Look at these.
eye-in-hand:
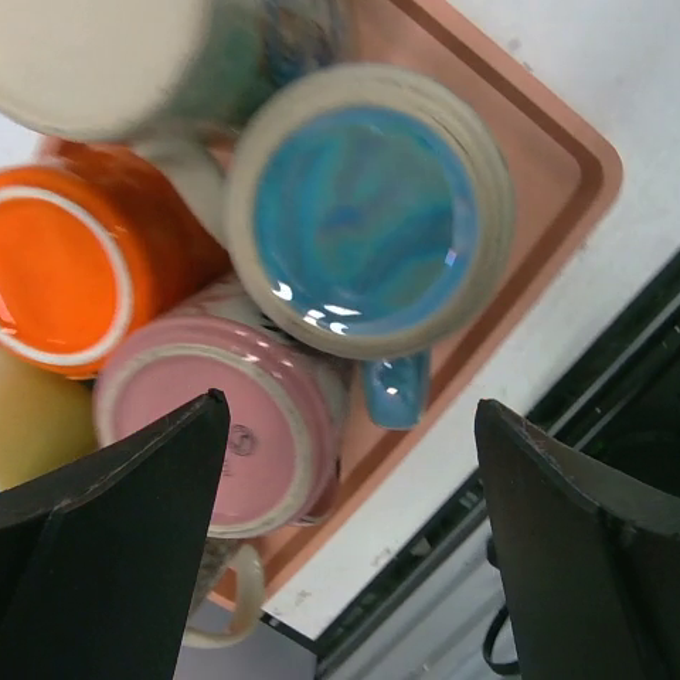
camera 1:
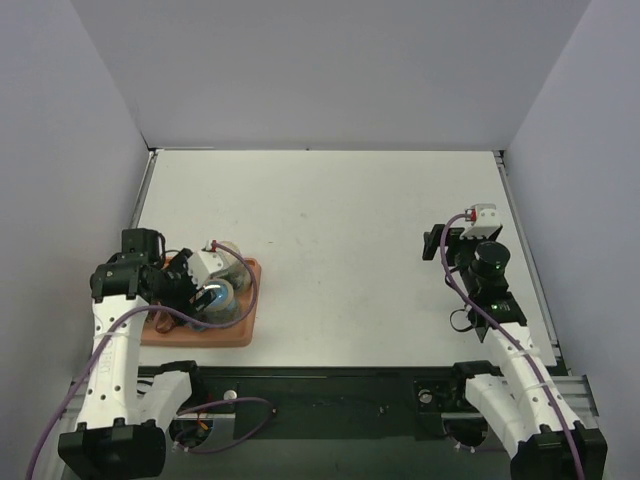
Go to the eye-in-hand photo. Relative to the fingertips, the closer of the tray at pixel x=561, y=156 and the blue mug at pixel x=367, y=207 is the blue mug.
